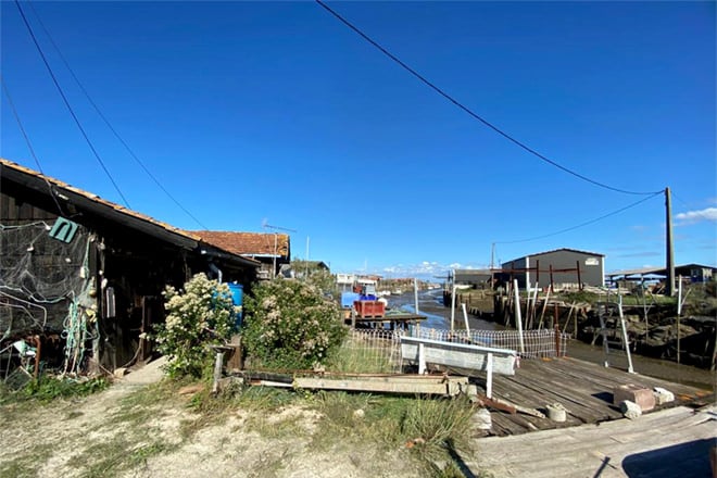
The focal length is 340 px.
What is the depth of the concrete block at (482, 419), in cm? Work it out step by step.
Edges: (482, 408), (482, 430)
Actual span ~ 29.1 cm
Apparent span = 430 - 408 = 22 px
Depth = focal length * actual span / apparent span = 340 * 29.1 / 22 = 449.7 cm
